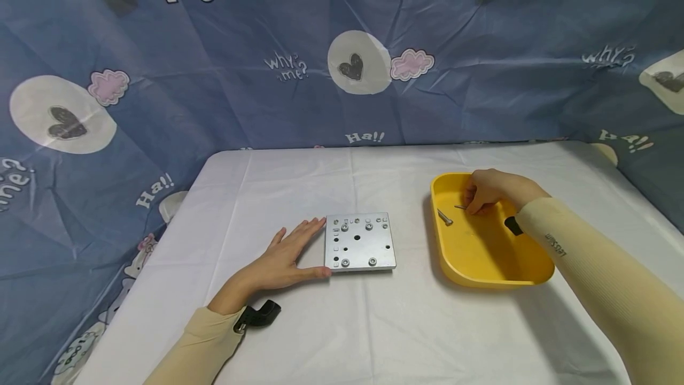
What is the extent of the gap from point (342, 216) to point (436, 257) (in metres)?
0.19

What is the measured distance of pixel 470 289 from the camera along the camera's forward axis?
16.88 inches

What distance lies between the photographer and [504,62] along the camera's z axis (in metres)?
0.49

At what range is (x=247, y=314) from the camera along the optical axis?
0.38m

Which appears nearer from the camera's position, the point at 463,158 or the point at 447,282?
the point at 447,282

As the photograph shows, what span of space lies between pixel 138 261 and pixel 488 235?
0.69 metres

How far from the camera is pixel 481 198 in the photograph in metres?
0.47

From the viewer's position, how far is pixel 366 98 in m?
0.54

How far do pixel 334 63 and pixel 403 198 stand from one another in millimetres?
331

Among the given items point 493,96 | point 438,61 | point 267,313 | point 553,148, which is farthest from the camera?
point 553,148

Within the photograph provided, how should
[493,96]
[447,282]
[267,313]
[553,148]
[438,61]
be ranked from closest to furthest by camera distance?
[267,313], [447,282], [438,61], [493,96], [553,148]

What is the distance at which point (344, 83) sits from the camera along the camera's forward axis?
0.51 meters

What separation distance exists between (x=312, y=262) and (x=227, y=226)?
215mm

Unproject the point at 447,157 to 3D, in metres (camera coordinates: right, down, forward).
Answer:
(0.251, -0.100, 0.651)

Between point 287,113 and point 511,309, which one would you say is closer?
point 511,309

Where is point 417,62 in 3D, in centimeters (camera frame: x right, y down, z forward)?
(13.0, -27.0, 48.1)

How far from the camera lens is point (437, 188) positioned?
0.55m

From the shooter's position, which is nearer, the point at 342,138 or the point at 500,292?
the point at 500,292

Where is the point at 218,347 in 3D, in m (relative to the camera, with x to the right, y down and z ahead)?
(-0.176, 0.233, 0.346)

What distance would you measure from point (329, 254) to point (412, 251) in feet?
0.52

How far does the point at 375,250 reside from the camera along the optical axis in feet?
1.44

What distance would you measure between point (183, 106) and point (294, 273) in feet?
1.61

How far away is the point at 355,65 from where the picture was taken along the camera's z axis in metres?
0.47
